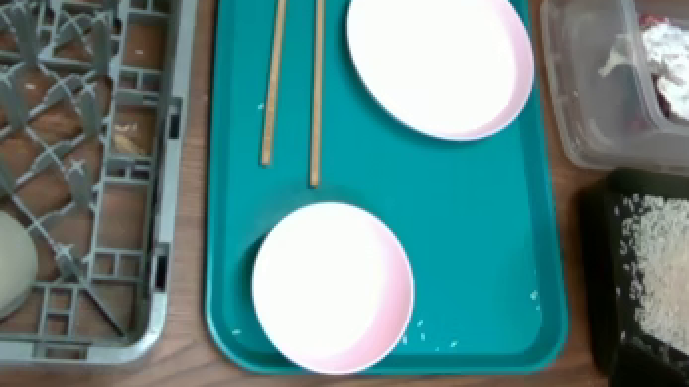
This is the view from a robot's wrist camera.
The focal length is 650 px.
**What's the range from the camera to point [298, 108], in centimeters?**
~54.3 cm

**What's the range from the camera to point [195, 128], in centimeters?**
~51.2 cm

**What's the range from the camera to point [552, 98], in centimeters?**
~63.1 cm

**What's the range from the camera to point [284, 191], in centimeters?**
~52.2 cm

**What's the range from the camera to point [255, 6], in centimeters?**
~55.3 cm

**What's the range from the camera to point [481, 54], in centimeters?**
~61.1 cm

